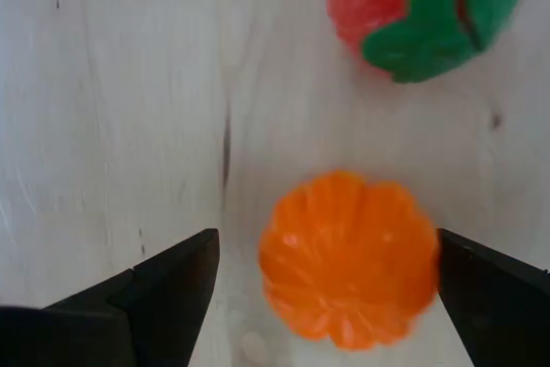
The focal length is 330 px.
(1) What gripper opening do I need for the orange?
A. 2.7 cm
B. 5.0 cm
Solution: B
